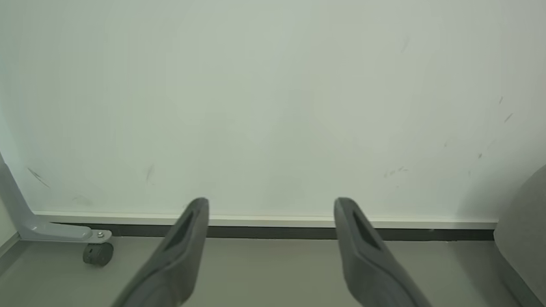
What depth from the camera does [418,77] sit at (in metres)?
0.639

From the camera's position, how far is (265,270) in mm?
699

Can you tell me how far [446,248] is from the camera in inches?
30.57

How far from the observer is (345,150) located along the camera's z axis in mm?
699

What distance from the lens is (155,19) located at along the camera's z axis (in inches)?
22.90

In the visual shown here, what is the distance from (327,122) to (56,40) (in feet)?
1.755

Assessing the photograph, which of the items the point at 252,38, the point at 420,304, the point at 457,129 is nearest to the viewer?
the point at 420,304

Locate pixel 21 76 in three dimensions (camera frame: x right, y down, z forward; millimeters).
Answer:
(-484, -150, 606)

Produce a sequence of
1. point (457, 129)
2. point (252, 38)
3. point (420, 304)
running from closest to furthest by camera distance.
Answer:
point (420, 304) < point (252, 38) < point (457, 129)

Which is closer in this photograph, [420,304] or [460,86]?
[420,304]

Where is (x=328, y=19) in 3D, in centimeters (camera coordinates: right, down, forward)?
(10.1, -23.7, 59.3)

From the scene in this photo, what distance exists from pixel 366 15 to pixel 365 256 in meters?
0.587

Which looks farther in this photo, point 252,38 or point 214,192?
point 214,192

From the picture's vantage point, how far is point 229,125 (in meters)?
0.667

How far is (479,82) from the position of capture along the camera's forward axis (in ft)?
2.116

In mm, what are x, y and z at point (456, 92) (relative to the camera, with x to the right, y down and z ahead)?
(374, -123, 652)

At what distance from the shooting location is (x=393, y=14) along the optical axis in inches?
23.33

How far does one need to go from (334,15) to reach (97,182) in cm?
60.8

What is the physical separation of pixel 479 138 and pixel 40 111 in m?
0.934

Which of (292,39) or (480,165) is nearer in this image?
(292,39)

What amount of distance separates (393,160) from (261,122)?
1.016 ft

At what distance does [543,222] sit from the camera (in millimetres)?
542

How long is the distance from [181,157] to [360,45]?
0.426 metres
